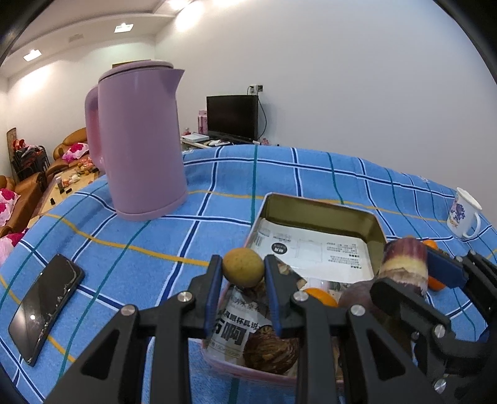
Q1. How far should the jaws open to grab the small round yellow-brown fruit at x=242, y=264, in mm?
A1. 25

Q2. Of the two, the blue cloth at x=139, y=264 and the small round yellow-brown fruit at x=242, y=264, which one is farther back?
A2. blue cloth

